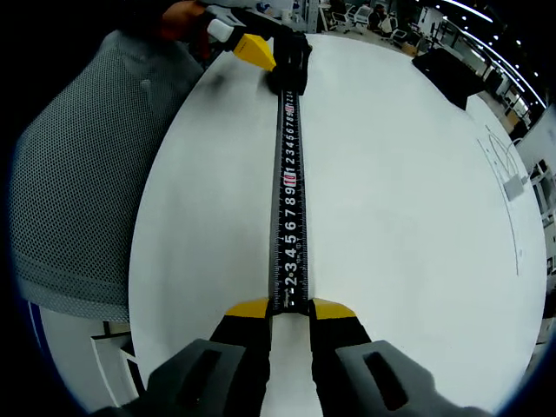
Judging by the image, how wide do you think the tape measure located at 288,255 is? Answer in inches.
1.0 in
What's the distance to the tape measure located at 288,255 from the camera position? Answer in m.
0.128 m
